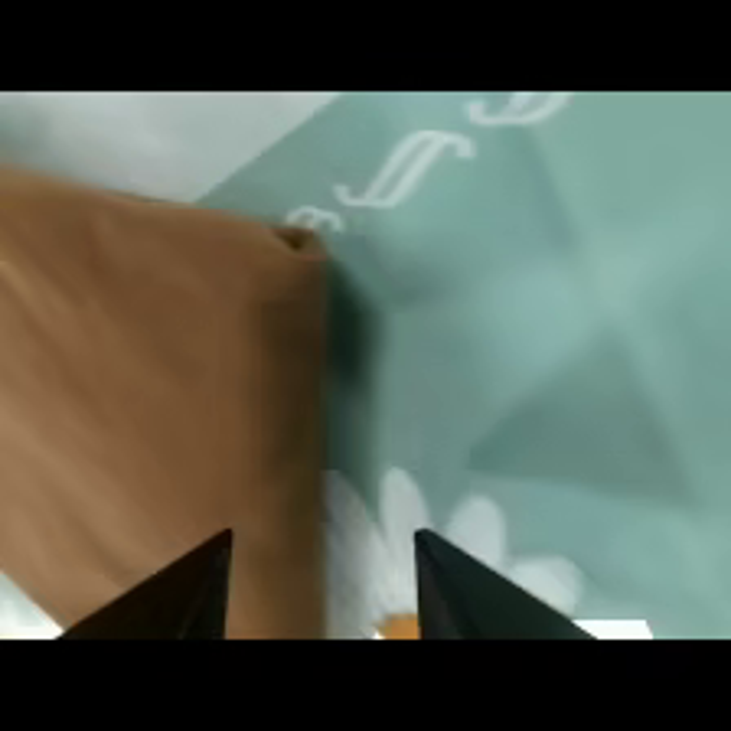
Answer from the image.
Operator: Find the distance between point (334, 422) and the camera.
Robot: 0.190 m
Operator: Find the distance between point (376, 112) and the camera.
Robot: 0.151 m
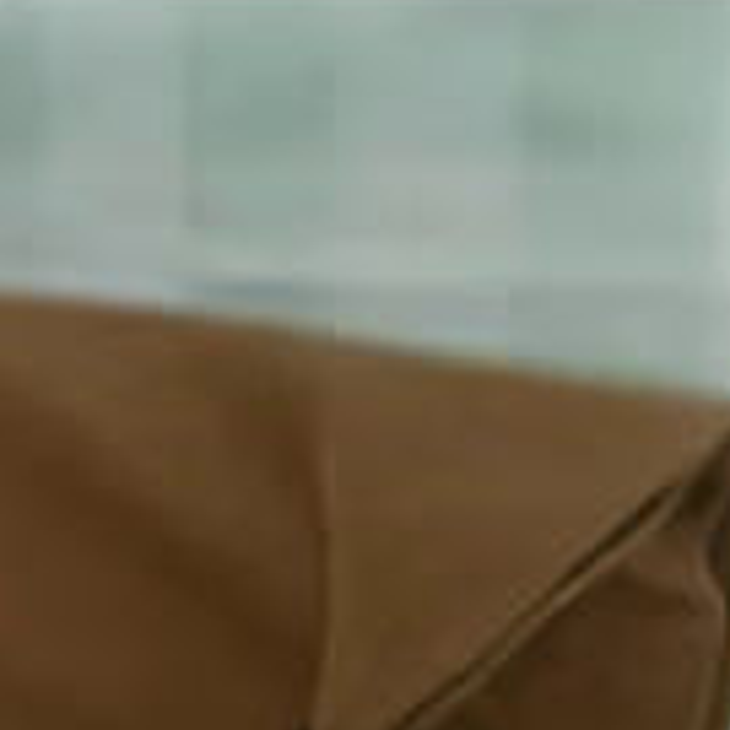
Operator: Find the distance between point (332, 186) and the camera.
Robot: 0.262 m
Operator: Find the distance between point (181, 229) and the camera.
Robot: 0.281 m
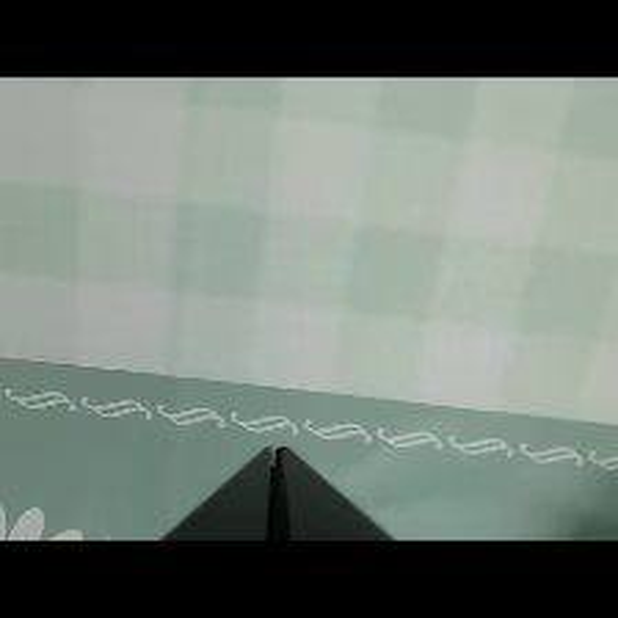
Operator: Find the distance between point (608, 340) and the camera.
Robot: 0.300 m
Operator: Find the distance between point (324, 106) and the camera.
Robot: 0.267 m
